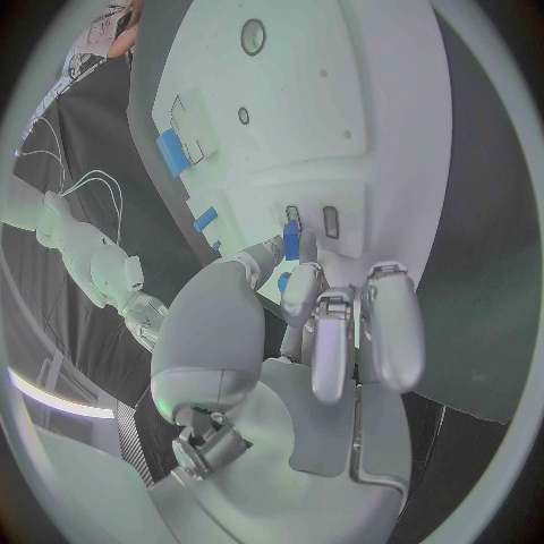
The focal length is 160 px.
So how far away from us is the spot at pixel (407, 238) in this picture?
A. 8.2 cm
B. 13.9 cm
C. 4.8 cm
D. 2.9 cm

A

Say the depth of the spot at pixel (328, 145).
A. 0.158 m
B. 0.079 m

B

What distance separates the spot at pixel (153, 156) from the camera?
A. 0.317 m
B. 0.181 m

A

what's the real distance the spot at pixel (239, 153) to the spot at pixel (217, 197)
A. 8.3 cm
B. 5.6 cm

A

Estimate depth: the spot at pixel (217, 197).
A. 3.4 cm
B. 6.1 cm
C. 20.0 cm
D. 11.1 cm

C

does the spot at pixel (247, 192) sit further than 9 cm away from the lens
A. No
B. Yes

B

